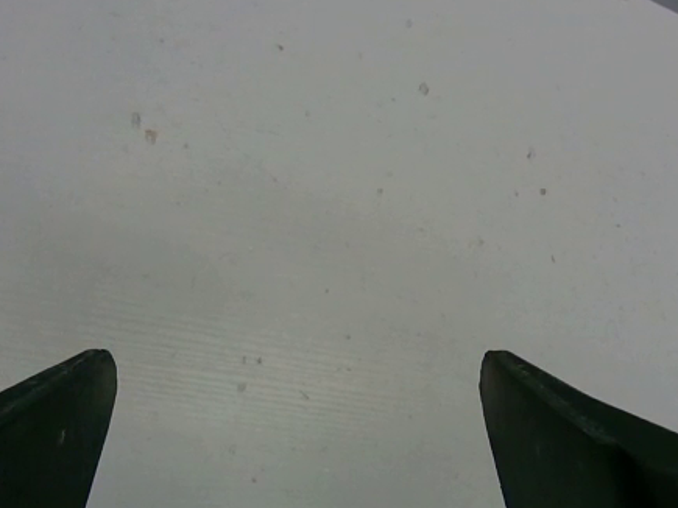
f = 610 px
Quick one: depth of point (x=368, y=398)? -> The camera is 13 inches from point (x=368, y=398).
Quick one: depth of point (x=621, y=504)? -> The camera is 3 inches from point (x=621, y=504).
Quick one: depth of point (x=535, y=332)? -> The camera is 15 inches from point (x=535, y=332).
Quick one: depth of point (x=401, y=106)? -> The camera is 15 inches from point (x=401, y=106).
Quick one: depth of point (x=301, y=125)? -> The camera is 14 inches from point (x=301, y=125).
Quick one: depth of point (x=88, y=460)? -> The camera is 5 inches from point (x=88, y=460).
